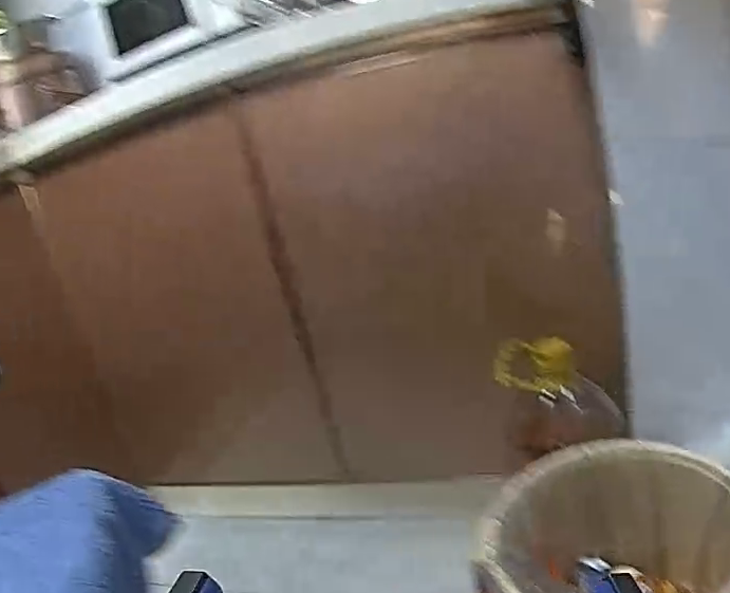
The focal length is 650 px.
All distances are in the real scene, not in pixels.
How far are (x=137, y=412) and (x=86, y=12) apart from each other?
103.3cm

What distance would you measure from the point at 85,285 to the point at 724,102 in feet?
3.189

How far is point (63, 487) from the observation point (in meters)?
0.486

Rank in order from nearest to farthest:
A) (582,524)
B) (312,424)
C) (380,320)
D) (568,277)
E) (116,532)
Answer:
(116,532)
(582,524)
(568,277)
(380,320)
(312,424)

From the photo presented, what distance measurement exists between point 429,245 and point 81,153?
569mm

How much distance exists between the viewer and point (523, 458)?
802 millimetres

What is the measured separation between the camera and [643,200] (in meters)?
0.581

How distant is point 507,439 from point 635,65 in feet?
1.902

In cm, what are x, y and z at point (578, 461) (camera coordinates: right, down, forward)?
(22.9, 17.3, 65.5)

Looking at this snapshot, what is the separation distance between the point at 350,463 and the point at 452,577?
0.825ft

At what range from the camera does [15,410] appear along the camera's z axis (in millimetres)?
938

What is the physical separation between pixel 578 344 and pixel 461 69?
1.272 feet

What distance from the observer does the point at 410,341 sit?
911 millimetres

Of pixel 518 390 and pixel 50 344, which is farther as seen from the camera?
pixel 50 344

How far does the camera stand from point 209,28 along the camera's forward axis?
1327 mm

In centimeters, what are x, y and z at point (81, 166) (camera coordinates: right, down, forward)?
(-45.1, -22.2, 96.4)

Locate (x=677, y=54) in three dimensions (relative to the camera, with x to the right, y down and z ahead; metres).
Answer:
(0.276, -0.233, 0.519)

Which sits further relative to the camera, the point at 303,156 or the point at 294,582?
the point at 294,582

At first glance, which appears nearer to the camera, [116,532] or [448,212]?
[116,532]

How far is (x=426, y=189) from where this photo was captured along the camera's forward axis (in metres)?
0.825

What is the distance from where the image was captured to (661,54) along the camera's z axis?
0.523 metres

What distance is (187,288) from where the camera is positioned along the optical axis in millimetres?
986

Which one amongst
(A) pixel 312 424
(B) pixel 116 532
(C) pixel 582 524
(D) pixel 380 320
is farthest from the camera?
(A) pixel 312 424
